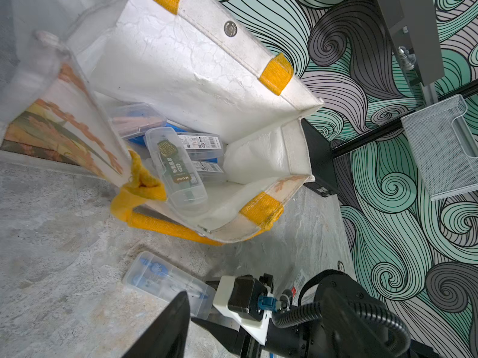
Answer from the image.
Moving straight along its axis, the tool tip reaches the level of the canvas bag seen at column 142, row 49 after 0.17 m.
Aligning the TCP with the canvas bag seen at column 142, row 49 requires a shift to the left.
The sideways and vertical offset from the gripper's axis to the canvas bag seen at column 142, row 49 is 0.11 m to the left and 0.11 m up.
